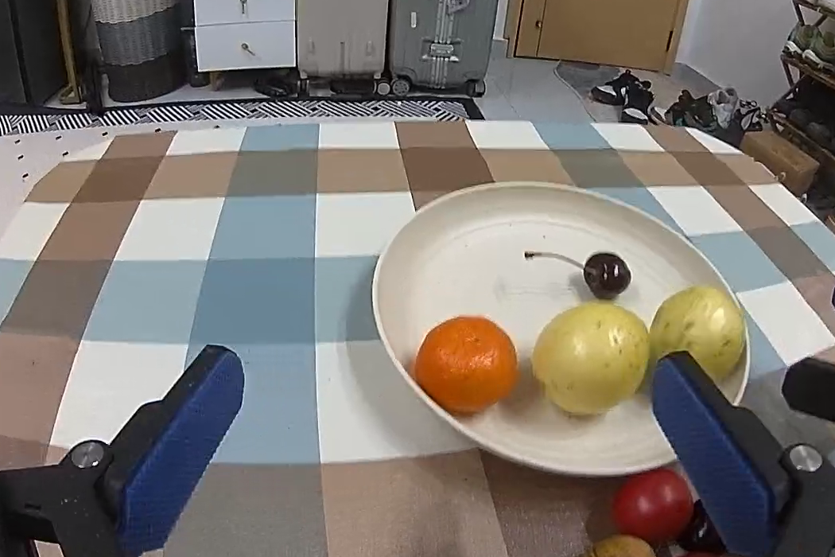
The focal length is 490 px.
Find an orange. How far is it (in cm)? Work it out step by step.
Location: (465, 364)
Opposite edges: (432, 398), (501, 329)
Apparent span = sqrt((501 - 432)^2 + (398 - 329)^2) = 98 px
Physical span: about 4.0 cm
Depth = focal length * physical span / apparent span = 490 * 4.0 / 98 = 20.0 cm
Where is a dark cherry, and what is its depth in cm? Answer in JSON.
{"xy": [699, 537], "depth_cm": 13.6}
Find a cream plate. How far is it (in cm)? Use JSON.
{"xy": [456, 260], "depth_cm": 27.7}
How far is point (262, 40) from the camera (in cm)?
145.8
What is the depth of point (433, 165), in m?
0.38
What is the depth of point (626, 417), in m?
0.20
